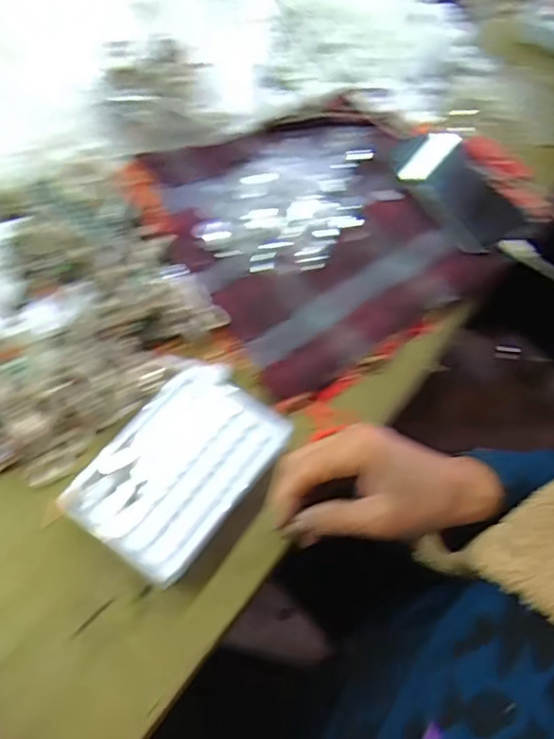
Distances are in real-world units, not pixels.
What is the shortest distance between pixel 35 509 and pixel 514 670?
318 mm

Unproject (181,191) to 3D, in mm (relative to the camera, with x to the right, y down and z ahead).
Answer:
(-89, -166, 540)

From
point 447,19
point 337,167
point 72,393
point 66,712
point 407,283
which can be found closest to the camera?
point 66,712

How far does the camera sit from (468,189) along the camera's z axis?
0.58m

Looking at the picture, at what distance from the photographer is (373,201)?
566 mm

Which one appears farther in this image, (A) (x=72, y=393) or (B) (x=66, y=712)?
(A) (x=72, y=393)

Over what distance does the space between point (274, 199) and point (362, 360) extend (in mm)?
194

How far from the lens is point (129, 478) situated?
394mm

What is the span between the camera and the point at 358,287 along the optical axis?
50.4 cm

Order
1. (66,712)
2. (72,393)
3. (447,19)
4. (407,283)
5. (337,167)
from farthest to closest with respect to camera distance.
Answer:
1. (447,19)
2. (337,167)
3. (407,283)
4. (72,393)
5. (66,712)

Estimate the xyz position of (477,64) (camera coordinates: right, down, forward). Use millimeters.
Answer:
(255, -387, 735)

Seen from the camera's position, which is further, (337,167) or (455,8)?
(455,8)

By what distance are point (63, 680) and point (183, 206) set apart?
39.7 cm

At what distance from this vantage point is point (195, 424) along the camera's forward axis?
419 mm

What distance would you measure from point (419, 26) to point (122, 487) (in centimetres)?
67.4

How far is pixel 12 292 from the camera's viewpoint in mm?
471

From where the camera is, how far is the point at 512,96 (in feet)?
2.32

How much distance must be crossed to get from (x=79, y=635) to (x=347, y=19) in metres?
0.73

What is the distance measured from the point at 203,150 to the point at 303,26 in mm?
256

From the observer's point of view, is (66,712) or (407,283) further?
(407,283)

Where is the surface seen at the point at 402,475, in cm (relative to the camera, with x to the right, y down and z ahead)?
(7.6, 6.4, 34.7)

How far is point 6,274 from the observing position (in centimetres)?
47.6

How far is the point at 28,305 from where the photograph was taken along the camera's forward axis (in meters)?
0.47
